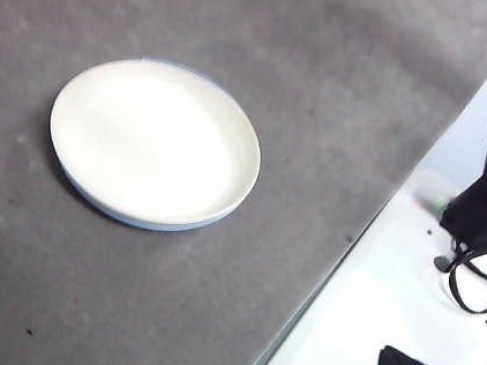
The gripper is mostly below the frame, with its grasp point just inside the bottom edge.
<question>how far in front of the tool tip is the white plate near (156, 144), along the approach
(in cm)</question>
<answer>41.7</answer>
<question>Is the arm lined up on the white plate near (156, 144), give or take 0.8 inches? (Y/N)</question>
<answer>N.</answer>
